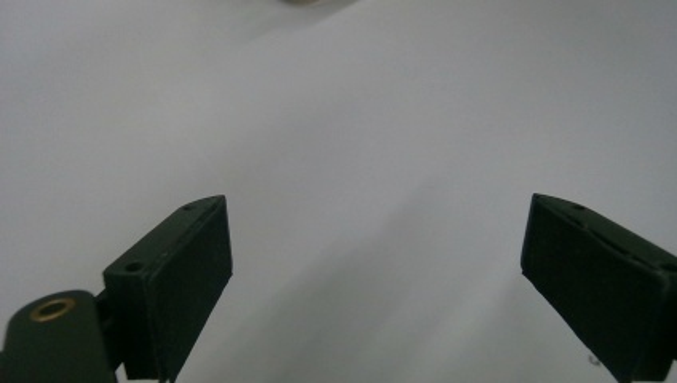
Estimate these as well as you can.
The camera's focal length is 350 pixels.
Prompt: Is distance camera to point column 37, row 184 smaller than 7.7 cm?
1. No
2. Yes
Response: 1

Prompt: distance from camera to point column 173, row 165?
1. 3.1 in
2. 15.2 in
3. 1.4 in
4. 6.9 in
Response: 4

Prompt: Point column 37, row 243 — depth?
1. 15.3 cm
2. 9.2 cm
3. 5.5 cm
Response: 1

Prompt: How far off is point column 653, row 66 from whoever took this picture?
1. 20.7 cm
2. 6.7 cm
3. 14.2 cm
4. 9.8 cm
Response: 1

